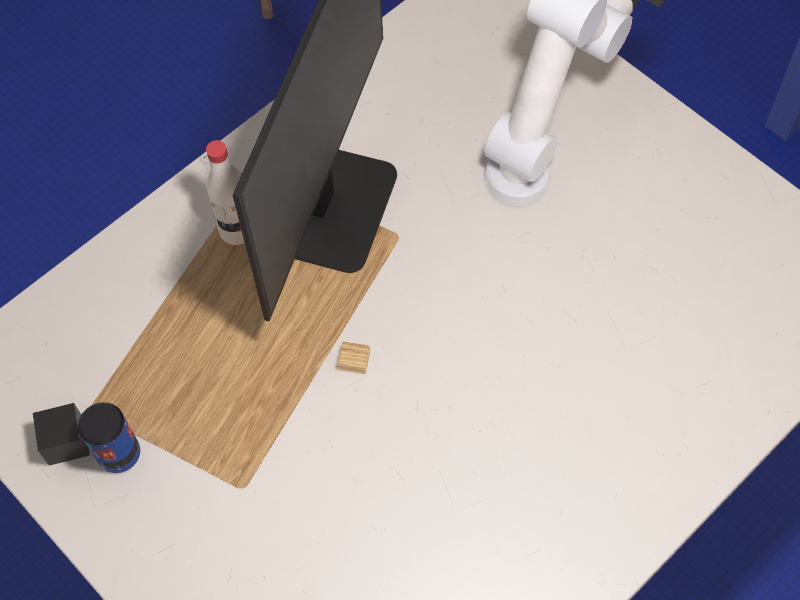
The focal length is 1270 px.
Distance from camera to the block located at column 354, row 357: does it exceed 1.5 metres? yes
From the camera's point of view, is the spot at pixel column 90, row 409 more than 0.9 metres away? yes
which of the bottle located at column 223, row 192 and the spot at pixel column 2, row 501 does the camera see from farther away spot at pixel column 2, row 501
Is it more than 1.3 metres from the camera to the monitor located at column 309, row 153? yes
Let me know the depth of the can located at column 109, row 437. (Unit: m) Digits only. 1.79
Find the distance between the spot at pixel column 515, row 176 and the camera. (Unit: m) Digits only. 2.06
